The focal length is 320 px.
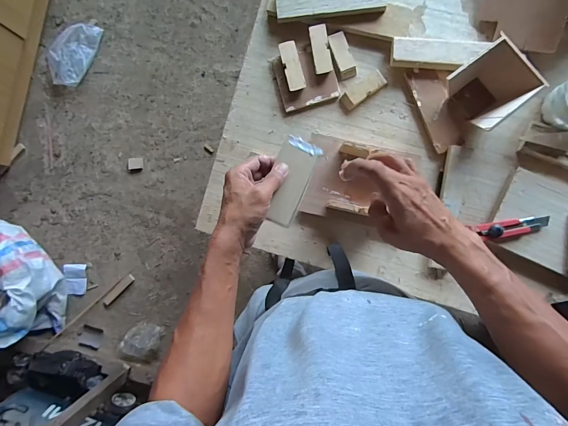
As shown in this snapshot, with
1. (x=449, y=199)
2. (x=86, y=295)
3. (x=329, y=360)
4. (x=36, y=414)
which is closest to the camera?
(x=329, y=360)

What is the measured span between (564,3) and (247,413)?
77.3cm

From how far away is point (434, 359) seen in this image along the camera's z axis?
0.256m

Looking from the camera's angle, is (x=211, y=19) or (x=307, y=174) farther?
(x=211, y=19)

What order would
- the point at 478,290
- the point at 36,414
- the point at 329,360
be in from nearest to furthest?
1. the point at 329,360
2. the point at 478,290
3. the point at 36,414

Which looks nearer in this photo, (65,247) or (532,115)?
(532,115)

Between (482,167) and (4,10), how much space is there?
6.195ft

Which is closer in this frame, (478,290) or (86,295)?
(478,290)

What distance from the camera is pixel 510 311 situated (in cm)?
33.1

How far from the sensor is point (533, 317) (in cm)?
32.5

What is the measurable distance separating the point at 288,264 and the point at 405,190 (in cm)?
38.6

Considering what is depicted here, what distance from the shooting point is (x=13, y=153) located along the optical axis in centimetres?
149.9

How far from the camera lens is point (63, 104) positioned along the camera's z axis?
152.8cm

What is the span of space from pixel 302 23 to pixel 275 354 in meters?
0.598

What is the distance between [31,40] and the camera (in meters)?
1.488

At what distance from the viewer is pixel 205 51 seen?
4.847 ft

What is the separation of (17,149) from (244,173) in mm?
1661

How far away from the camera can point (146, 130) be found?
1490mm

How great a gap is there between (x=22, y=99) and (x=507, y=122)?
1942 millimetres

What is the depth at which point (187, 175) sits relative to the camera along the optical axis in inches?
58.87

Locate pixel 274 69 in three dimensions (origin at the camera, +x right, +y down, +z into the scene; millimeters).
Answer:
(-18, -279, 614)

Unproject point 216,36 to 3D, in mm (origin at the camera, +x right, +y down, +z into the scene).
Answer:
(-315, -825, 1477)

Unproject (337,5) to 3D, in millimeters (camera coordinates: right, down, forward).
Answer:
(97, -381, 582)
